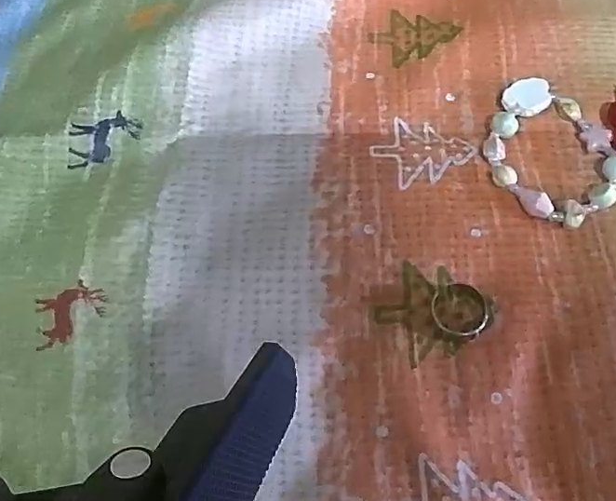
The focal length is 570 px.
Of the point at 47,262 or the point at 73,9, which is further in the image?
the point at 73,9

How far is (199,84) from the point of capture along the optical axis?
9.93 inches

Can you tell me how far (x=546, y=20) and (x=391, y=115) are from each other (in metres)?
0.095

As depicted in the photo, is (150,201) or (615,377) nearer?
(615,377)

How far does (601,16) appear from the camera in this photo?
238mm

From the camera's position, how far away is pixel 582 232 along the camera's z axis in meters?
0.197

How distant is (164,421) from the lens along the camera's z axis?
18.9cm

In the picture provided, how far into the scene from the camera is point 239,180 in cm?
22.8

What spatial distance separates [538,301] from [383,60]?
0.422 ft

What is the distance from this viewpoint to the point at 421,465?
172 mm

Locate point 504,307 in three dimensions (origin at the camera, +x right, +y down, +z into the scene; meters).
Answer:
(0.068, 0.021, 0.191)

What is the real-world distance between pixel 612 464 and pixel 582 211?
0.095 meters

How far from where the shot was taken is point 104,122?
25.1 cm

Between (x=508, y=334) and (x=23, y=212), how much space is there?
0.209 meters

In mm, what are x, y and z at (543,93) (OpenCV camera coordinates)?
(99, -68, 223)

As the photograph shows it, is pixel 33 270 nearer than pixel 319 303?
No

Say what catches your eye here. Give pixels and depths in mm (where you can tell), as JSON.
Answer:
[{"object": "striped cloth", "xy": [88, 57], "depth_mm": 272}, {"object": "small metal ring", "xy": [484, 319]}]

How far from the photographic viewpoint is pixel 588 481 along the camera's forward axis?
0.524ft
